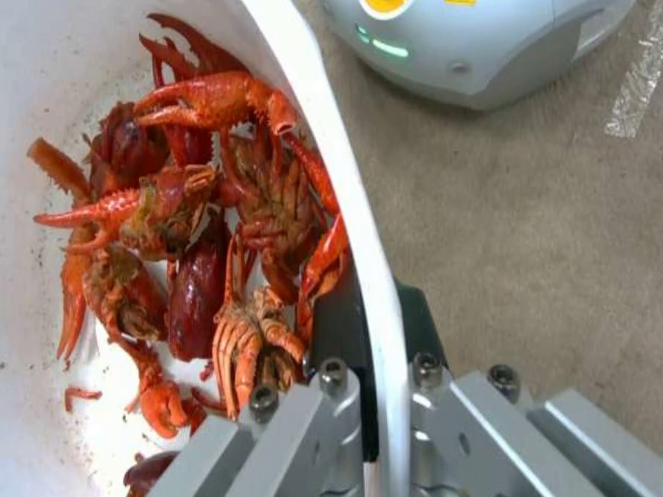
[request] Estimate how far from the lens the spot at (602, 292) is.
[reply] The spot at (602, 292) sits about 608mm away.
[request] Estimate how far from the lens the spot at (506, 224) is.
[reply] The spot at (506, 224) sits about 668mm away.
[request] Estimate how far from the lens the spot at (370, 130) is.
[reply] The spot at (370, 130) sits about 771mm away.
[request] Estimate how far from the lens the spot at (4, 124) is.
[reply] The spot at (4, 124) sits about 181mm away.
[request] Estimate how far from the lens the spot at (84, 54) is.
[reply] The spot at (84, 54) sits about 179mm away.
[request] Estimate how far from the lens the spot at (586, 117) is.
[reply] The spot at (586, 117) sits about 619mm away.
